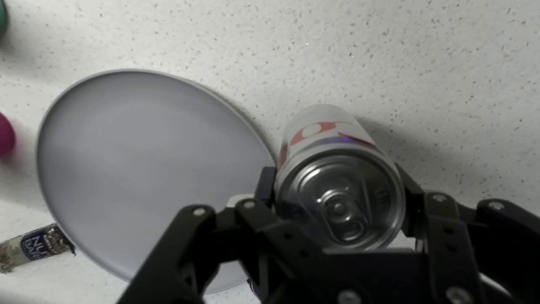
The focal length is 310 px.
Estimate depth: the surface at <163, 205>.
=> around 33.5 cm
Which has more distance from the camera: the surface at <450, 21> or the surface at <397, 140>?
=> the surface at <397, 140>
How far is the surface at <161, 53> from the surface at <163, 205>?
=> around 16.0 cm
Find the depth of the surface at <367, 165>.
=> around 13.4 cm
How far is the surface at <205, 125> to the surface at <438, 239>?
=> around 23.7 cm
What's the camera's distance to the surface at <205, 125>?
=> around 29.2 cm
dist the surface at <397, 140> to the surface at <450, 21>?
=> around 10.1 cm
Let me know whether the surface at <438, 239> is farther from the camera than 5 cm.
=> yes
